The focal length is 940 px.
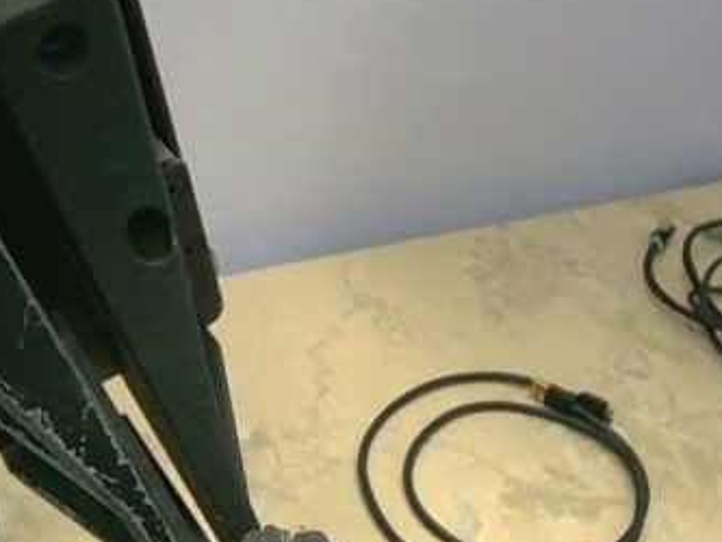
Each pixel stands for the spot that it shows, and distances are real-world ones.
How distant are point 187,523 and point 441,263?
60.7 centimetres

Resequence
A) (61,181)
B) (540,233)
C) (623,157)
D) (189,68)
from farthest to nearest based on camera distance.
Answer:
1. (623,157)
2. (540,233)
3. (189,68)
4. (61,181)

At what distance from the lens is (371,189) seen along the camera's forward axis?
77.6 cm

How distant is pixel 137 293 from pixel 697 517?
476 mm

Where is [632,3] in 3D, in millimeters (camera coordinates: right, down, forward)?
(214, -211, 787)

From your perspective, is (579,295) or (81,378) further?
(579,295)

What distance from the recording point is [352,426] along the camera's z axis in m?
0.60

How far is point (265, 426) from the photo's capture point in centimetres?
59.4

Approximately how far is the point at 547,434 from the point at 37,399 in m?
0.49

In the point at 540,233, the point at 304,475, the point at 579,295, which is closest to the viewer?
the point at 304,475

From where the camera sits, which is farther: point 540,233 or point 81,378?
point 540,233

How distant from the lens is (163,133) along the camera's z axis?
0.19m

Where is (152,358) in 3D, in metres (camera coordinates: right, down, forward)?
(-0.035, 0.015, 0.156)

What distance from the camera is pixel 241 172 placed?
2.380 ft

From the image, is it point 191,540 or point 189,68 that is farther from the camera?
point 189,68

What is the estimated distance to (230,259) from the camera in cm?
75.4

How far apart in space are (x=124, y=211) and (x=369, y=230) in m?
0.65

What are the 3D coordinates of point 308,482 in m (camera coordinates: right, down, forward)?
(-0.032, 0.127, 0.555)

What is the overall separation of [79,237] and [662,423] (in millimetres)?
531

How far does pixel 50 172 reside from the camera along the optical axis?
0.473ft

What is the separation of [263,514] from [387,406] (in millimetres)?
118

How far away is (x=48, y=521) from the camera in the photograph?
51.9cm

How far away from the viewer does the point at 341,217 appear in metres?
0.78
